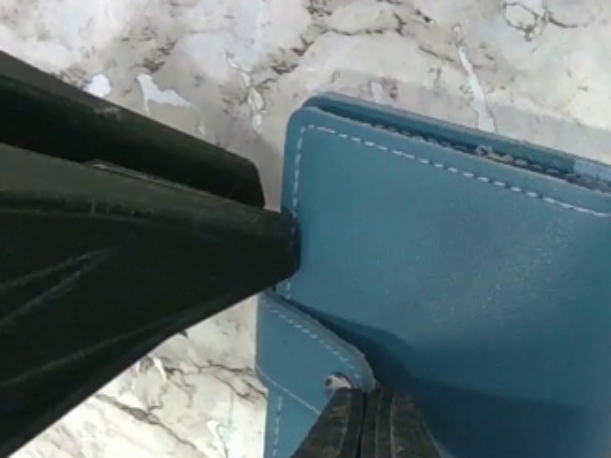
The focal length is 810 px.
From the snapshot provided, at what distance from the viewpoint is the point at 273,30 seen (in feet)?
0.585

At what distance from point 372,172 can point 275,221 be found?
0.070ft

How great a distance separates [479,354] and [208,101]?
3.61 inches

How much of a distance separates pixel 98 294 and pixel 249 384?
0.075 metres

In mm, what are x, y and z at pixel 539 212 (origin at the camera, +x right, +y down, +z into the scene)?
(38, -3, 128)

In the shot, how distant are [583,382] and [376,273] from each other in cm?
4.3

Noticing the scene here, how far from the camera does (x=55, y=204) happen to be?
127 millimetres

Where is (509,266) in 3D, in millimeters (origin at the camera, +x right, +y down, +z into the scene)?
(35, 6, 134)

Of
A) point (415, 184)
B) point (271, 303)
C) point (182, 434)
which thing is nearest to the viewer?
point (415, 184)

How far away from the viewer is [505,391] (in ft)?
0.457

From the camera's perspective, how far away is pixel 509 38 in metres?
0.144

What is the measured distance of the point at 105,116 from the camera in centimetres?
15.2

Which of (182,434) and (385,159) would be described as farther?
(182,434)

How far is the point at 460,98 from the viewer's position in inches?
6.01

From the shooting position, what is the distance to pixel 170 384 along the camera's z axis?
231 mm

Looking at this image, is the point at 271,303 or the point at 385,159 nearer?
the point at 385,159

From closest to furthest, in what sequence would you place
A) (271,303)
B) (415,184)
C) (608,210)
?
(608,210) → (415,184) → (271,303)

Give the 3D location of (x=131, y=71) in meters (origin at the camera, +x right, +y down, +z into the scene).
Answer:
(-0.041, -0.038, 0.210)

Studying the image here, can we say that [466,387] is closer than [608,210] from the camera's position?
No

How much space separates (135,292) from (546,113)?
0.079 metres

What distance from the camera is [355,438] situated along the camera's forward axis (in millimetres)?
116

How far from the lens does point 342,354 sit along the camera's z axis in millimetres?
156
